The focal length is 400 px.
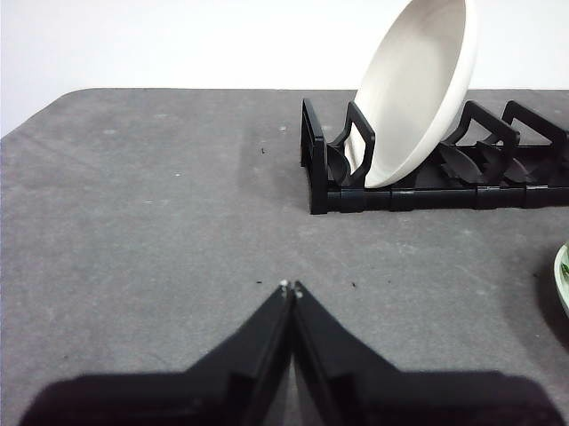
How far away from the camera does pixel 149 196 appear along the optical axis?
16.04 inches

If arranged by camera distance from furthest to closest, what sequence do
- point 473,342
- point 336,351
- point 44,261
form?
point 44,261
point 473,342
point 336,351

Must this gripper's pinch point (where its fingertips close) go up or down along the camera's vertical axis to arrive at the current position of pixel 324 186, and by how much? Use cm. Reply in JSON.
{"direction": "up", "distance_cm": 5.2}

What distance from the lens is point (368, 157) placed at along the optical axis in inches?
15.11

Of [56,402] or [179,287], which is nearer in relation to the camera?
[56,402]

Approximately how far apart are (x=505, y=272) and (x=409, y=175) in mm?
118

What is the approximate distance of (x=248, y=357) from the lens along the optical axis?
0.08m

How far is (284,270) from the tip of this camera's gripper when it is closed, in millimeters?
188

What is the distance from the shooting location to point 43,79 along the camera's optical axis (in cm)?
71.8

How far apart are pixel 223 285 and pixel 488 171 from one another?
0.931 ft

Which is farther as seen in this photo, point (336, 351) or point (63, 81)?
point (63, 81)

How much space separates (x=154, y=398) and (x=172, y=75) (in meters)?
0.75

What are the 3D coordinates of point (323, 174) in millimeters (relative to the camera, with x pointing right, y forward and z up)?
(29, 368, 36)

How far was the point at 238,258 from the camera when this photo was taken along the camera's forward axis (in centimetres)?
33.0

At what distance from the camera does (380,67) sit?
0.46 meters

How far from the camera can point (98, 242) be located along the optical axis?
34.2 cm

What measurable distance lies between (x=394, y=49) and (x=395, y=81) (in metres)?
0.04

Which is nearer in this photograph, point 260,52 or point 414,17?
point 414,17

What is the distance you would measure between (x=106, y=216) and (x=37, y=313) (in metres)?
0.12

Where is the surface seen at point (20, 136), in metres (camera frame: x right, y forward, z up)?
(-0.353, 0.528, 0.101)

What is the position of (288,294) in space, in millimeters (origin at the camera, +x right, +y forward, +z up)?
(-1, 118, -24)

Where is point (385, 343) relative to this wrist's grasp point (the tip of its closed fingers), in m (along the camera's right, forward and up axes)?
(0.061, 0.130, -0.057)

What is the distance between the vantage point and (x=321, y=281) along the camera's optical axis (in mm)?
309

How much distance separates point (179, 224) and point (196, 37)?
1.500 ft

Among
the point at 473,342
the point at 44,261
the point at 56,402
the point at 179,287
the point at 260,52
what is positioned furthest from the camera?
the point at 260,52

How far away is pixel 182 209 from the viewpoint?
38.8 centimetres

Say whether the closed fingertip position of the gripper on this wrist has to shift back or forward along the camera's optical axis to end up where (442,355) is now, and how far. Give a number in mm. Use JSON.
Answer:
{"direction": "forward", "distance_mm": 123}
